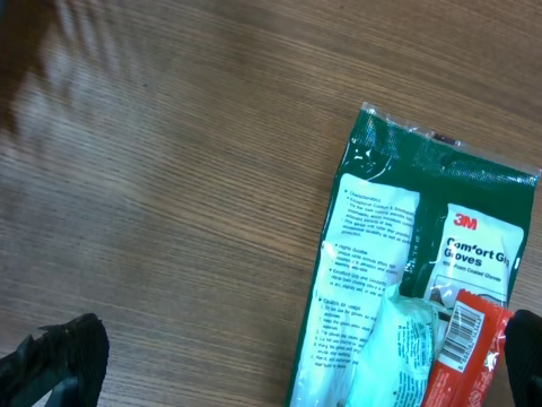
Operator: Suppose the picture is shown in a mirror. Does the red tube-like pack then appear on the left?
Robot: yes
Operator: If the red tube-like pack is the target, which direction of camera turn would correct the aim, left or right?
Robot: right
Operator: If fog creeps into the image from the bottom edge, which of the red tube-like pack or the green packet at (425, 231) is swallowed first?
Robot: the red tube-like pack
